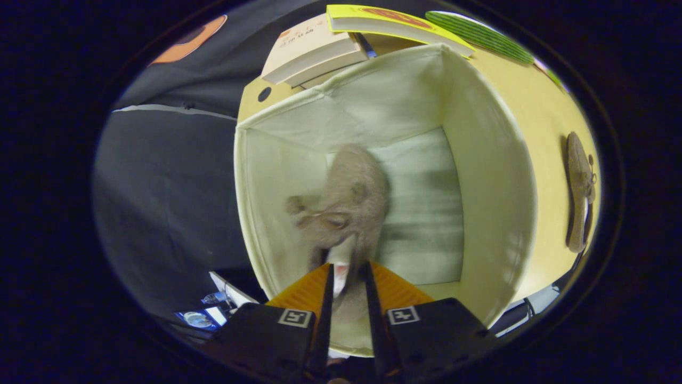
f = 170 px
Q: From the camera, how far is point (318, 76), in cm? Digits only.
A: 25
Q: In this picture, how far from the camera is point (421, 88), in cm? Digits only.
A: 10
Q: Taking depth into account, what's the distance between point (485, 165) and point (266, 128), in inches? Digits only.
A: 8
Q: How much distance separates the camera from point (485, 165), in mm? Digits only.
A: 100
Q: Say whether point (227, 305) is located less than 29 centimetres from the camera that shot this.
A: no
